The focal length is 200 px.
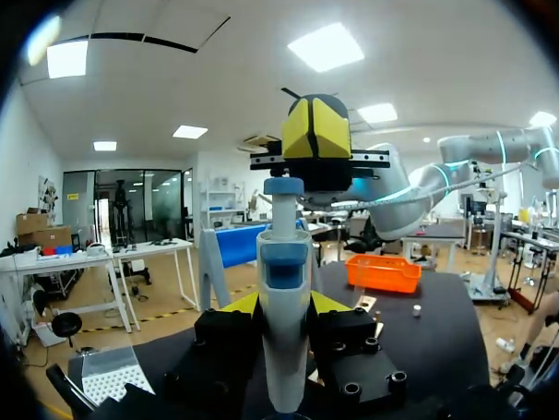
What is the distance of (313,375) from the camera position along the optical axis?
0.252 m

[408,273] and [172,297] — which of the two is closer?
[408,273]

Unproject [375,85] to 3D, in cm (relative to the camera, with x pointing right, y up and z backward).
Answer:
(126.8, 168.5, -199.6)

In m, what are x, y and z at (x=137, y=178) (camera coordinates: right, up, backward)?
(-4.134, 0.970, -4.592)

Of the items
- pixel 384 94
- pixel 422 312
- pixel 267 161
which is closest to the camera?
pixel 267 161

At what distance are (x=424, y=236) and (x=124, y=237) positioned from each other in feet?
12.232

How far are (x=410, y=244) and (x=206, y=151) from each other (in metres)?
5.034

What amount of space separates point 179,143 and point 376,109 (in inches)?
166.50

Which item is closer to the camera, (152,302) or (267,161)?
(267,161)

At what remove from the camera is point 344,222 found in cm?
273.9

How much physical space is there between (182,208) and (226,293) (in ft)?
20.221

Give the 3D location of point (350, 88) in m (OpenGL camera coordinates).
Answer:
(0.963, 1.682, -2.179)

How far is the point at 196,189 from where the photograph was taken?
4828 mm

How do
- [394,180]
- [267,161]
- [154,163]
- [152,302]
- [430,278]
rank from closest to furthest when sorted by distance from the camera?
[267,161] < [394,180] < [430,278] < [152,302] < [154,163]

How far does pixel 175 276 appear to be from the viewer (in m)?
2.719

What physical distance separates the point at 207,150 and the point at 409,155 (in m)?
5.509

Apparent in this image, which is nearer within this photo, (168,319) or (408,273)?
(408,273)

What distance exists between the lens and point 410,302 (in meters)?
0.467

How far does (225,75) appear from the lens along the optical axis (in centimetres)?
189.8

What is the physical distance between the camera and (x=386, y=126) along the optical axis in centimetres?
328.8

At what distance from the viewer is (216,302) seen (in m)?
1.974

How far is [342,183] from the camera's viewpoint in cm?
18.0

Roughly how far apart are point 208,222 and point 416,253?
478.0 centimetres
